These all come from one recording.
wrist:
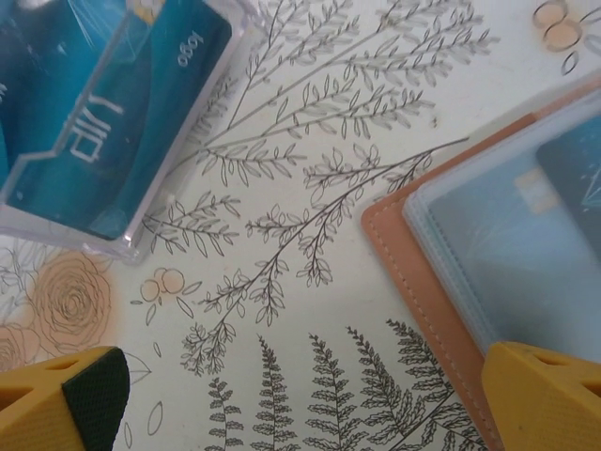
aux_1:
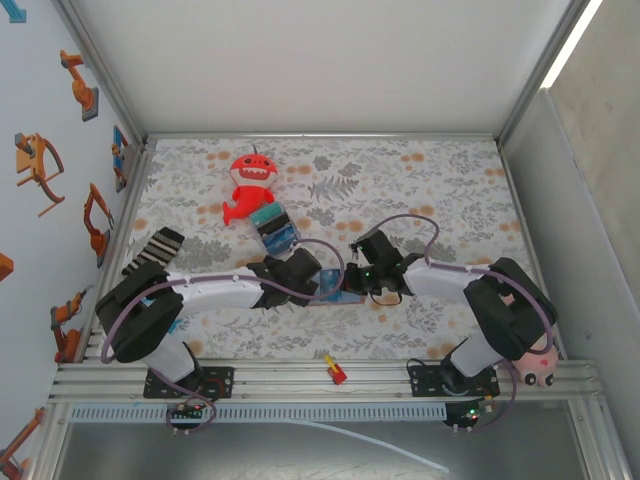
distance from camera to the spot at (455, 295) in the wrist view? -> I'd say 10.6 centimetres.
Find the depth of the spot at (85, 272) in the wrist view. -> 14.8 centimetres or so.
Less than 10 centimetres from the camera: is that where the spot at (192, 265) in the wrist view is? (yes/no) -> no
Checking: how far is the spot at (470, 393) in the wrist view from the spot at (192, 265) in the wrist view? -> Around 9.9 centimetres.
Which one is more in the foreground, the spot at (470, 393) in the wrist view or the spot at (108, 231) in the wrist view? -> The spot at (470, 393) in the wrist view is closer to the camera.
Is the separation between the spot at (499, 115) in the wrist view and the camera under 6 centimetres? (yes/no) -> no
